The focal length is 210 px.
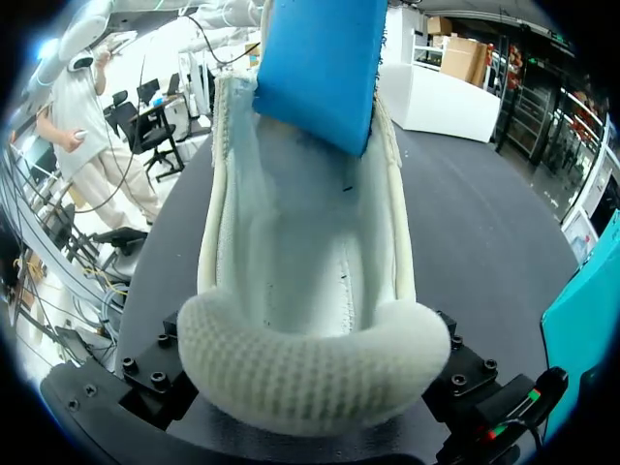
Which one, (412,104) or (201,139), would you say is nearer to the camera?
(412,104)

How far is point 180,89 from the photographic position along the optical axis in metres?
1.497

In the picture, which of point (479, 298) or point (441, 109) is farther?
point (441, 109)

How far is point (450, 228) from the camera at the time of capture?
0.178m

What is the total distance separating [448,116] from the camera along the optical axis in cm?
32.3

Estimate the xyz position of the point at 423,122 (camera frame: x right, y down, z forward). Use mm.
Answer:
(236, -219, 338)

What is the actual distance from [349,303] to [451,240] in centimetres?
12.6

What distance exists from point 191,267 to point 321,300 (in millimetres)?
115

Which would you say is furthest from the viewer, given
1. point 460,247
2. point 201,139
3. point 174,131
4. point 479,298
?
point 174,131

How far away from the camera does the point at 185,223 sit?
192 millimetres

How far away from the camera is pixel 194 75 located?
1.327m

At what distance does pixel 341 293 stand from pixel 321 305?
0.054ft

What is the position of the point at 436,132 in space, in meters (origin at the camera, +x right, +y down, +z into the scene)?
(0.279, -0.212, 0.356)

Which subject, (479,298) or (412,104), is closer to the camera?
(479,298)

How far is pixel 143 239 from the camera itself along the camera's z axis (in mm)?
715

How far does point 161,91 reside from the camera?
2790 mm

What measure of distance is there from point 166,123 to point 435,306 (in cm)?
203.3

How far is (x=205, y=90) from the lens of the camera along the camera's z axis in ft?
4.903

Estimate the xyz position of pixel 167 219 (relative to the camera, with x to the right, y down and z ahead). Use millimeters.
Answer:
(-168, -10, 198)

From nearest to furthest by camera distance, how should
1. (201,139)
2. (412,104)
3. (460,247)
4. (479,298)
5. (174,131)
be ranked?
(479,298)
(460,247)
(412,104)
(201,139)
(174,131)

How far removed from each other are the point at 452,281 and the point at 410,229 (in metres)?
0.065

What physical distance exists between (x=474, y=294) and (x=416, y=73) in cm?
36.7

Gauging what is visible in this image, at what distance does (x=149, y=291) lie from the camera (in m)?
0.137
